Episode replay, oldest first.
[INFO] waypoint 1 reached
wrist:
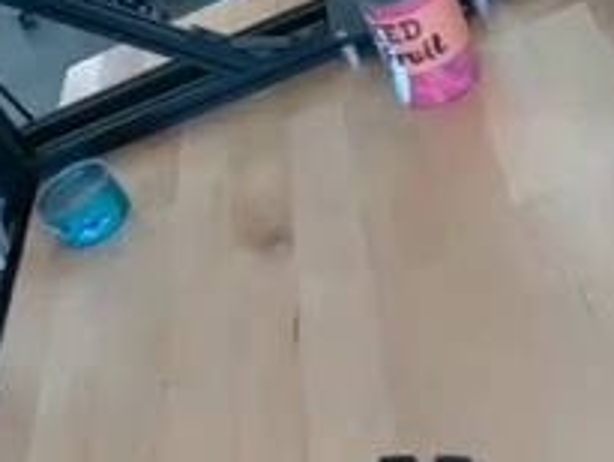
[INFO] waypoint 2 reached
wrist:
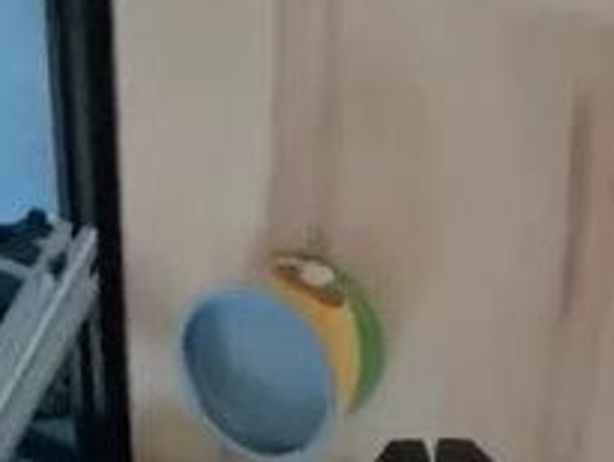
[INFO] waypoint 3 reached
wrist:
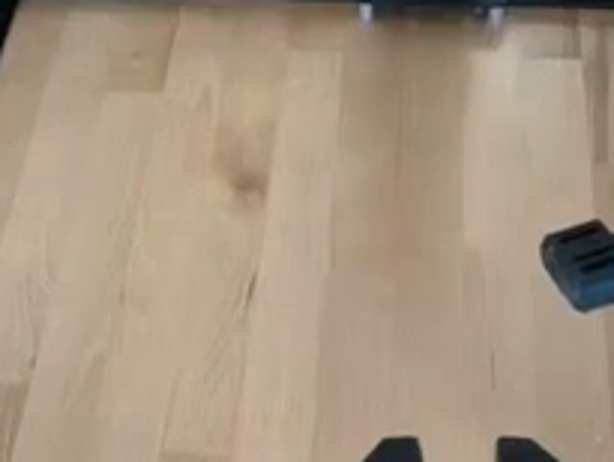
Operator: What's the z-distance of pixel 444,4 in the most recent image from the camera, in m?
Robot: 0.818 m
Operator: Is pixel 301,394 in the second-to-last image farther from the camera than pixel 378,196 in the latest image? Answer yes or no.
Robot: no
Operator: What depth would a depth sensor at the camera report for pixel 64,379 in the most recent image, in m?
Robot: 0.641 m
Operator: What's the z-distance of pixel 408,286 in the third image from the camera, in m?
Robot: 0.669 m
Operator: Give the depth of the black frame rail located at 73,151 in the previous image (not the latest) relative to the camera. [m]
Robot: 0.387 m
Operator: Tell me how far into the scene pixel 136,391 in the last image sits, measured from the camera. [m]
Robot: 0.633 m
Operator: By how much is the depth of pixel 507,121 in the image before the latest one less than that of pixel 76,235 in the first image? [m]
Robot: 0.459 m
